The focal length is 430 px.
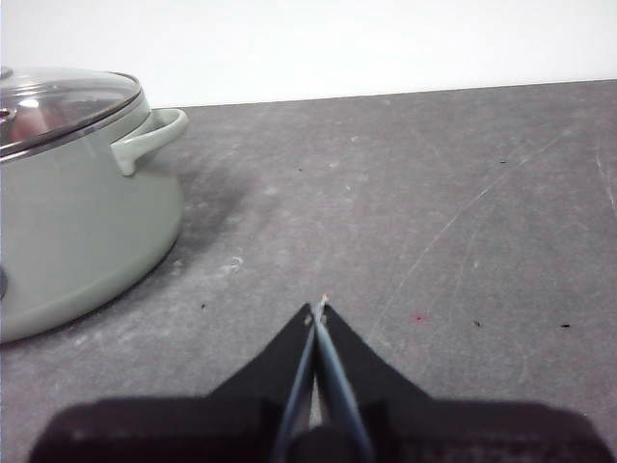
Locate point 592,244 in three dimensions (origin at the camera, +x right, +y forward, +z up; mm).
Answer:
(212, 336, -11)

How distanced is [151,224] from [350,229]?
168mm

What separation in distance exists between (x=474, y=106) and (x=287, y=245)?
401 mm

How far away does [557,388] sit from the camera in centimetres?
23.7

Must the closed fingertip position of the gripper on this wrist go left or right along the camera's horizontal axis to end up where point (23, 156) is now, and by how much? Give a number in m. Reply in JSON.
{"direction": "left", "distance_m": 0.169}

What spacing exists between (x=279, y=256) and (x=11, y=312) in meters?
0.189

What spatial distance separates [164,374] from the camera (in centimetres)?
27.5

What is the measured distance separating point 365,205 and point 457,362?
0.199 m

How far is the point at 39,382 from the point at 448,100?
615mm

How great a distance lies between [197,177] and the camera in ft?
1.733

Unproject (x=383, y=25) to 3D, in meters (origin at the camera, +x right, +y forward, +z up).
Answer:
(0.106, 0.689, 0.323)

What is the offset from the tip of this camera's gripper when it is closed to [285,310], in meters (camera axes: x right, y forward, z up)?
(-0.022, 0.179, -0.032)

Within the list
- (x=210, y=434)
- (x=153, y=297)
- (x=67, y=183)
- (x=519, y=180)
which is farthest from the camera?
(x=519, y=180)

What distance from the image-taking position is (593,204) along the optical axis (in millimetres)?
381

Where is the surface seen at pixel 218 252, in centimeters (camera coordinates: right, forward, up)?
(-8.7, 38.6, -2.0)

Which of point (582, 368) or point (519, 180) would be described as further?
point (519, 180)

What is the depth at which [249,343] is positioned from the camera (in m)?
0.289

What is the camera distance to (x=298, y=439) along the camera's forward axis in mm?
74

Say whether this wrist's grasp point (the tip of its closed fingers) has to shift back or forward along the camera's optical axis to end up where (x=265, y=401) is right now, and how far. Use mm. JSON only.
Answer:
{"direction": "back", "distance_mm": 74}

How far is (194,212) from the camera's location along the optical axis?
454 millimetres

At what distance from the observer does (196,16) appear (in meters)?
0.728

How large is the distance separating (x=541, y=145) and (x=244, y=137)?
1.264ft

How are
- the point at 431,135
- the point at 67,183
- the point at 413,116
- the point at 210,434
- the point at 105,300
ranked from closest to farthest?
1. the point at 210,434
2. the point at 67,183
3. the point at 105,300
4. the point at 431,135
5. the point at 413,116

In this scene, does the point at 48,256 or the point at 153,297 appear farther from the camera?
the point at 153,297

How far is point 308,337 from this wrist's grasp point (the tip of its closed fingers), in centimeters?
2.8

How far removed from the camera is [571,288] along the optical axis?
299mm

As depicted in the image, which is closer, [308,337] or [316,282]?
[308,337]
